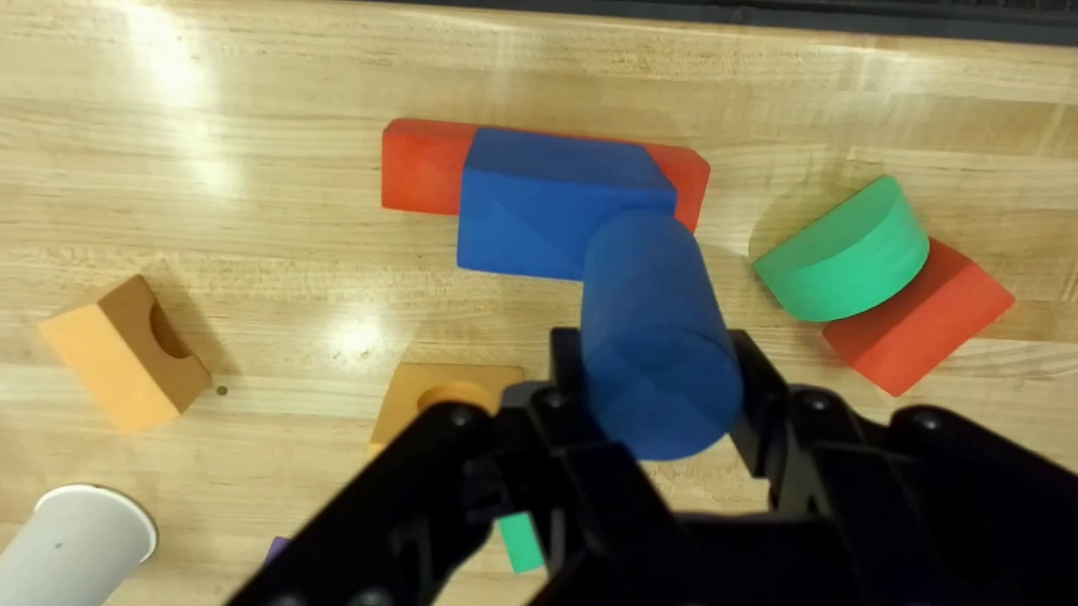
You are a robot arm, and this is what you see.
To fit around the blue cylinder at (660,363), the fingers should spread 35 millimetres.
Lengthwise, the notched orange block at (110,335) comes in at around 76 millimetres.
Edge to edge, the green half-disc at (847,262) spans 52 millimetres.
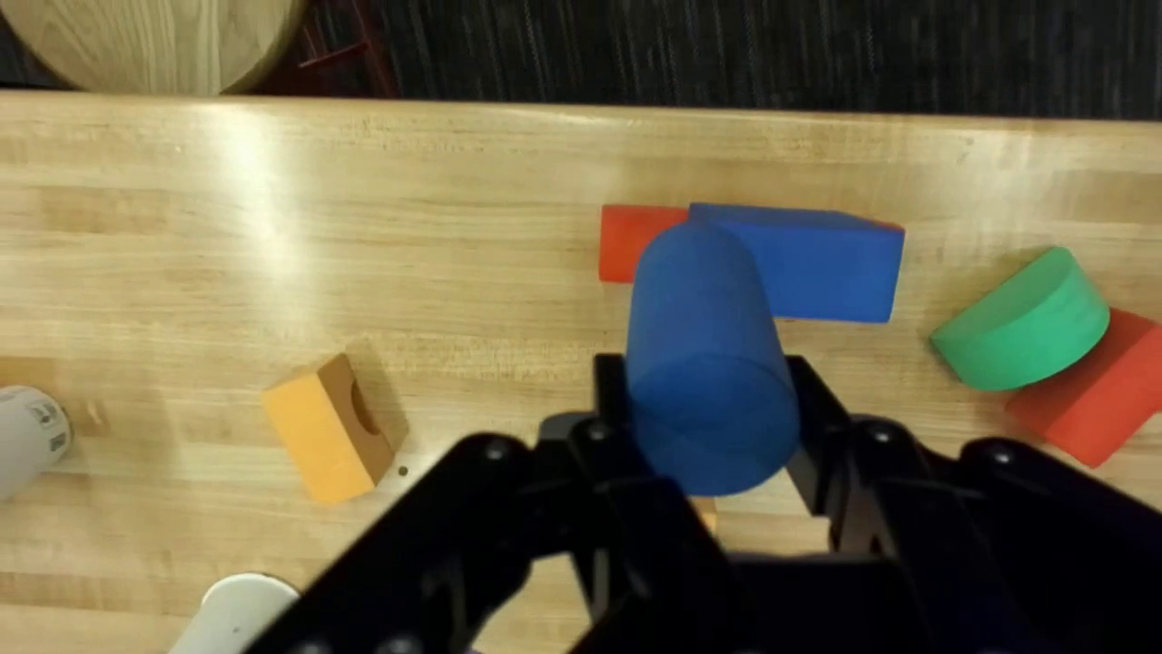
To fit around the green half-round at (1022,334), the fingers should spread 52 millimetres.
